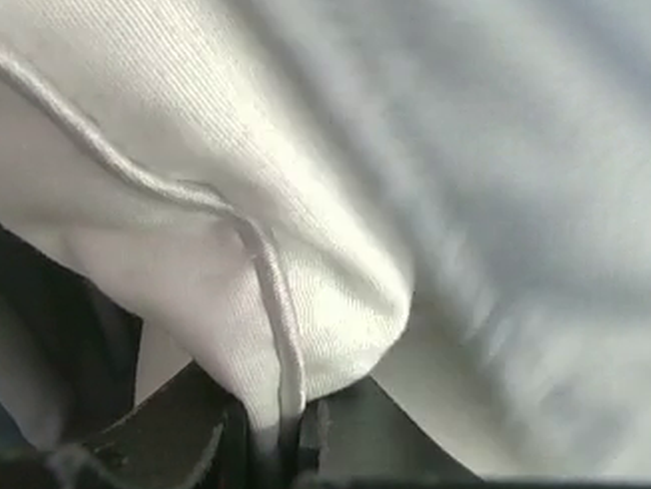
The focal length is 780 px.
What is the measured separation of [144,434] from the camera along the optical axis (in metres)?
0.084

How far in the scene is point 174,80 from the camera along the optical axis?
9.6 centimetres

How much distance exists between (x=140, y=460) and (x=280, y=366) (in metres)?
0.025

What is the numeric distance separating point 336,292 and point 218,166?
2.2 cm

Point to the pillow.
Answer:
(350,40)

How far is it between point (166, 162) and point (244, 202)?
0.036ft

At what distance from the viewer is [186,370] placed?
0.349ft

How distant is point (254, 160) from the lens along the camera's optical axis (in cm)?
9.8

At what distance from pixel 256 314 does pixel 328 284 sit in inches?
0.41

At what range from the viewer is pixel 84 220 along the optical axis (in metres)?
0.106

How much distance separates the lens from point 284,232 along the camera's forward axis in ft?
0.330

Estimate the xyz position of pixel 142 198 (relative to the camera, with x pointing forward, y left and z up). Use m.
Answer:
(0.101, 0.024, 0.006)

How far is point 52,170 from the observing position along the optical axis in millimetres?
102

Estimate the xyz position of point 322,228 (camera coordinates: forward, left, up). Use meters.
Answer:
(0.101, 0.000, 0.002)

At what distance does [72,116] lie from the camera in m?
0.095
